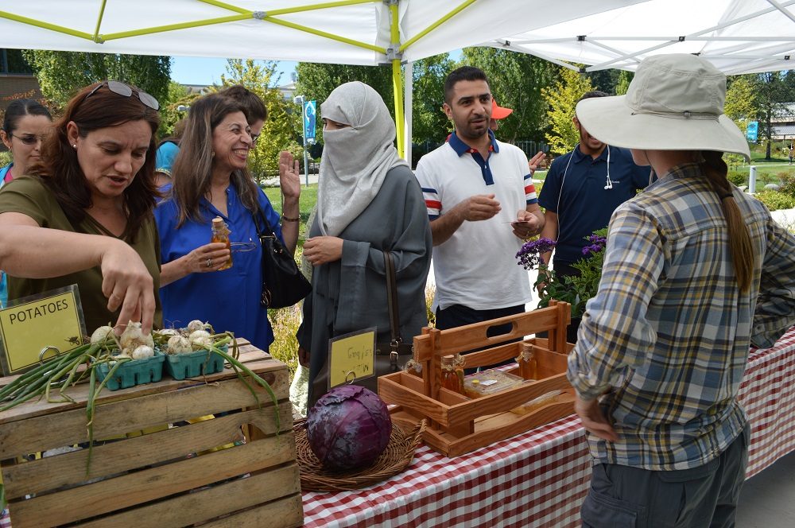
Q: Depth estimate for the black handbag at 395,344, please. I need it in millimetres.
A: 2777 millimetres
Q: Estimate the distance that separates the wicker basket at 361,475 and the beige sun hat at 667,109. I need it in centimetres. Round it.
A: 104 centimetres
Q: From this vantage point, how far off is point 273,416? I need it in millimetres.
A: 1835 millimetres
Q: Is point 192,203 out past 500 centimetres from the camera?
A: No
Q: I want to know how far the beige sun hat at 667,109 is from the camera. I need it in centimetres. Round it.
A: 189 centimetres
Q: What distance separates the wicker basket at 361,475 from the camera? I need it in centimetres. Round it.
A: 200 centimetres
